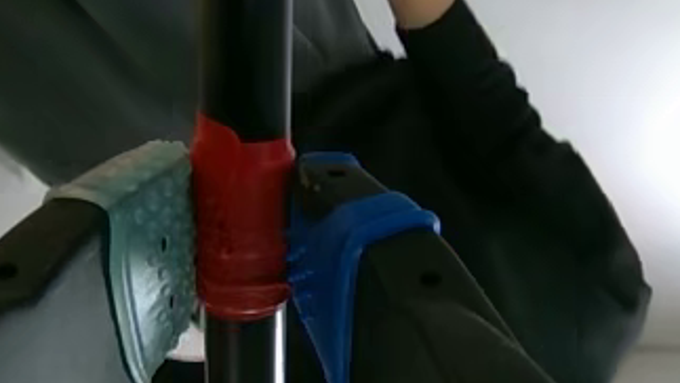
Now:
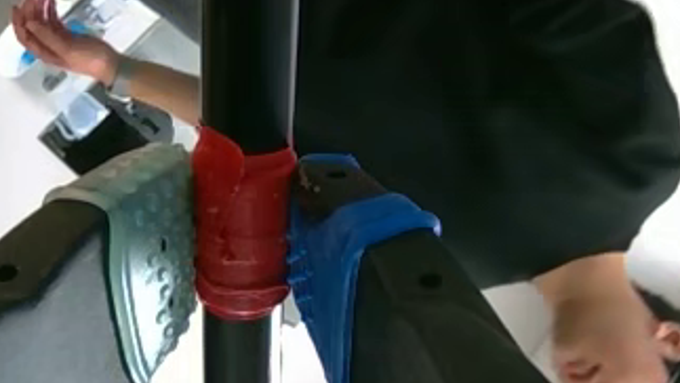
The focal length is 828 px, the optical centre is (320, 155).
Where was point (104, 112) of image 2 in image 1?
hidden
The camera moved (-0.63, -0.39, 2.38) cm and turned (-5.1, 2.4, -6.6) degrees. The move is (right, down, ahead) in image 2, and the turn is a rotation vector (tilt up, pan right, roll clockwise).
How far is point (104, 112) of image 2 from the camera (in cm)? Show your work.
Same point in image 1: hidden, so can't triangulate
Estimated depth ≈ 240.3 cm
